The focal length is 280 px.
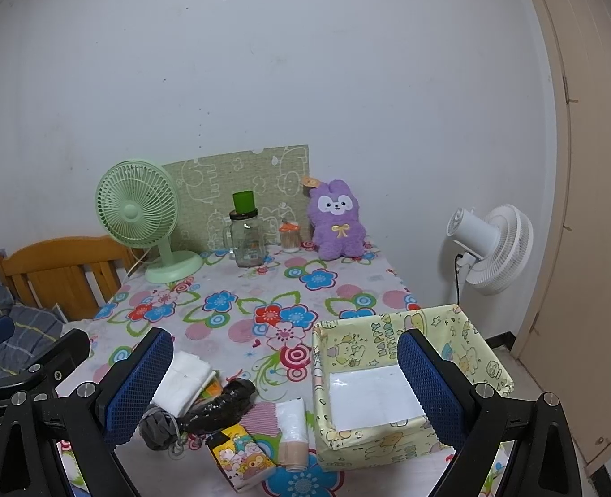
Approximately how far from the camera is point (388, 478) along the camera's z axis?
20.8cm

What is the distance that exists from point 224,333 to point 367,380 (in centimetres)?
26.5

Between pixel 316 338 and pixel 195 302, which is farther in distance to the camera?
pixel 195 302

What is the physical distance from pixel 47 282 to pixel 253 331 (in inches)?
39.94

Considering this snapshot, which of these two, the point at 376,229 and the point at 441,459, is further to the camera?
the point at 376,229

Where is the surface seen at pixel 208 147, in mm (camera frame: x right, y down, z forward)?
(-272, -288, 713)

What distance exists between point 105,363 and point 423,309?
0.529m

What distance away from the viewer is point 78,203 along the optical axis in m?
0.710

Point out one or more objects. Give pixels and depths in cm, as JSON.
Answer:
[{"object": "yellow fabric bin", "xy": [394, 394], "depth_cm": 30.7}]

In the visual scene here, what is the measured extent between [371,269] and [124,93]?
0.872m

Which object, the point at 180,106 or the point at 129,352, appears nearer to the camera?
the point at 129,352

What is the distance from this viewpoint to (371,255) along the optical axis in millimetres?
711

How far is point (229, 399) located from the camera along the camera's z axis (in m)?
0.282

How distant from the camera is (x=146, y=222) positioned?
1.809 feet

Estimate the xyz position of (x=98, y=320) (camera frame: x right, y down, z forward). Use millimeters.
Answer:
(-475, 167, 490)

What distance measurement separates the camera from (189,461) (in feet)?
0.760

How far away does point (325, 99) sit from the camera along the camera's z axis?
2.272ft

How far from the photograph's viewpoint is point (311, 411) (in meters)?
0.307
